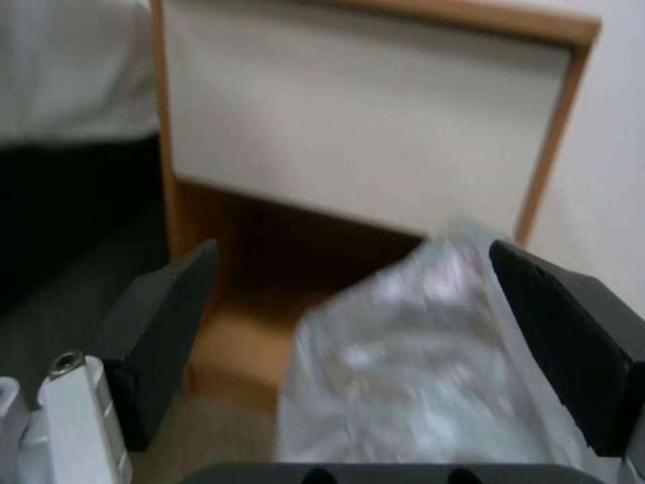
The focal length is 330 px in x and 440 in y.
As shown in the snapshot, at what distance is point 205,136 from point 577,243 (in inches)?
28.69

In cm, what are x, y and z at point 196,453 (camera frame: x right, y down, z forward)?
(-18.2, 22.8, 46.8)

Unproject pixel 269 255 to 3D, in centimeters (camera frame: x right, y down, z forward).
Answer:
(-11.4, 2.3, 69.6)

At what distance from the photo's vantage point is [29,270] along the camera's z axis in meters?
0.356

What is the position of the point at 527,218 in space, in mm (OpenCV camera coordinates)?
(194, -16, 313)

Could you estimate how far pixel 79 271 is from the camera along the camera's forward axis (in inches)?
16.90

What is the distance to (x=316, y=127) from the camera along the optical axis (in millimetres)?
318

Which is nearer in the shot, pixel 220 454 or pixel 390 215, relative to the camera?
pixel 390 215

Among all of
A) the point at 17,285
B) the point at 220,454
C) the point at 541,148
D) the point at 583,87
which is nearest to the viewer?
the point at 541,148

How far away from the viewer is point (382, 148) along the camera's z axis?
1.025 feet

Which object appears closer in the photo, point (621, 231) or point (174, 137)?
point (174, 137)

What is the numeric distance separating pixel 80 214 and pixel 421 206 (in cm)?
40.1

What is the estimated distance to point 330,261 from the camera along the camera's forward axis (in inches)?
28.07

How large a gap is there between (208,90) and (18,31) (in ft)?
0.480

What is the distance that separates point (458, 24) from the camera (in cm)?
26.0

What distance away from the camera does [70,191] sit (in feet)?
1.225

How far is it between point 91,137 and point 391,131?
0.321 meters

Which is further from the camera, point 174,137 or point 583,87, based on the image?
point 583,87

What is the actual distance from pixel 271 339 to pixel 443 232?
1.060ft

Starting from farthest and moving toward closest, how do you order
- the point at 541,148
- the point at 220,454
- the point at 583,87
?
the point at 583,87 → the point at 220,454 → the point at 541,148

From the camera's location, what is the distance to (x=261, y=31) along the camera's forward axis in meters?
0.296

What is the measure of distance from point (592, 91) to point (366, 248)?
453mm

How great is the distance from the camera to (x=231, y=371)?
1.636 feet
